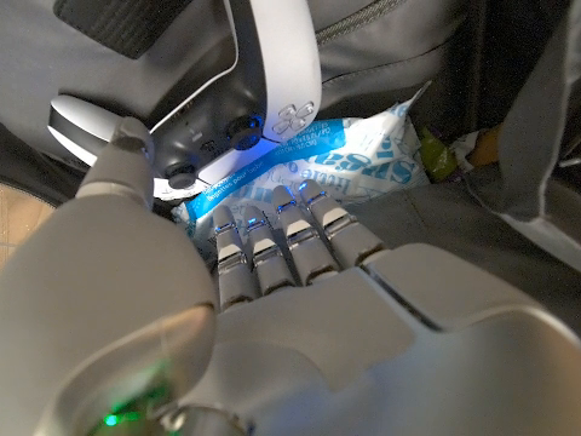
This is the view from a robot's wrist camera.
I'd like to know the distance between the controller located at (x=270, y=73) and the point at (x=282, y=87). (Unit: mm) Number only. 10
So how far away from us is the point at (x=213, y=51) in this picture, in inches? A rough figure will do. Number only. 6
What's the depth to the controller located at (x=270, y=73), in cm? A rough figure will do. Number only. 13
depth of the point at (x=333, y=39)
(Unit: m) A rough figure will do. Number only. 0.17
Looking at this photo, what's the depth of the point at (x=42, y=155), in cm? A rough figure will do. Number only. 17
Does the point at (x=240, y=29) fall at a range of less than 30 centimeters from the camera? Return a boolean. True
